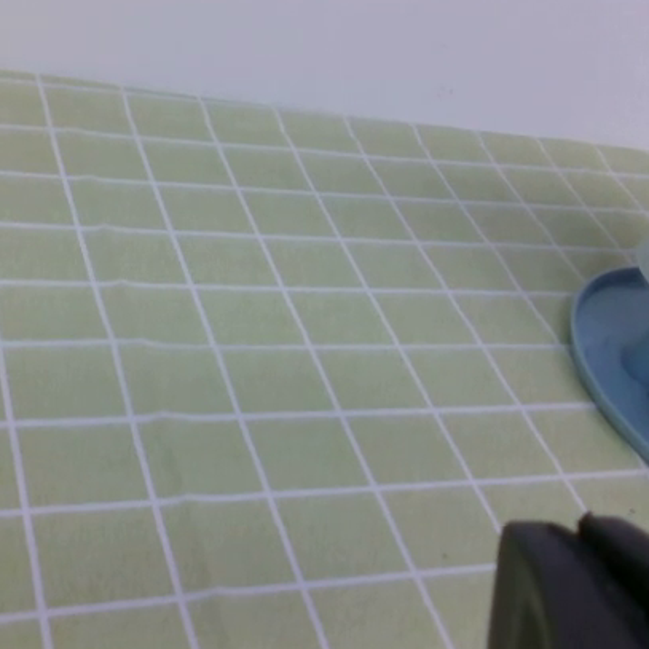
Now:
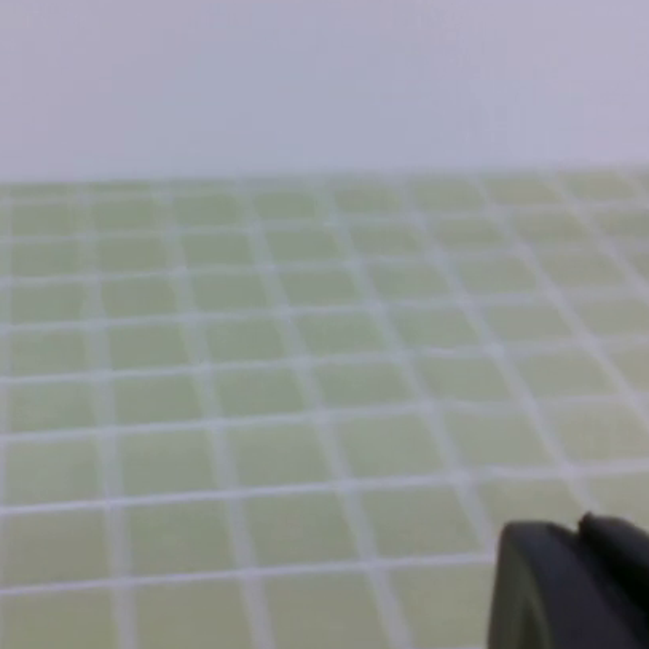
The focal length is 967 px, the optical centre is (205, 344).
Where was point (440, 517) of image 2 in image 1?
[110, 462]
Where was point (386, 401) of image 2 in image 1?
[73, 333]
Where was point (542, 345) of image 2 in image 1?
[237, 289]
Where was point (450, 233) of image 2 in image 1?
[165, 160]
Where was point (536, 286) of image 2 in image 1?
[240, 227]
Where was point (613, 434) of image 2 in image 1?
[289, 386]
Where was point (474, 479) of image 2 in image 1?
[150, 423]
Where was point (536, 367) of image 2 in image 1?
[228, 311]
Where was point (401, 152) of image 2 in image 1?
[127, 64]
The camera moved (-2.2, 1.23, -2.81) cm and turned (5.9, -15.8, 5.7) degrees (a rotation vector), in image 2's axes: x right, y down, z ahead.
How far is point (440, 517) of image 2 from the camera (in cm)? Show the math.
Same point in image 1: (110, 462)
Lens distortion: small
Corrected for the turn = (110, 462) rotated by (-5.9, 15.8, -5.7) degrees = (397, 563)
Disparity in y = 563 - 517 = 46 px
Pixels from centre = 563 - 344 = 219 px
Depth = (focal length × move down - pixels from centre × move ahead) / disparity = (967 × 1.23 - 219 × (-2.81)) / 46 = (1189.41 - (-615.39)) / 46 = 1804.8 / 46 = 39.2 cm
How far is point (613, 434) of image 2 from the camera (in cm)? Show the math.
Same point in image 1: (289, 386)
Lens distortion: small
Corrected for the turn = (289, 386) rotated by (-5.9, 15.8, -5.7) degrees = (583, 470)
Disparity in y = 470 - 434 = 36 px
Pixels from centre = 470 - 344 = 126 px
Depth = (focal length × move down - pixels from centre × move ahead) / disparity = (967 × 1.23 - 126 × (-2.81)) / 36 = (1189.41 - (-354.06)) / 36 = 1543.47 / 36 = 42.9 cm
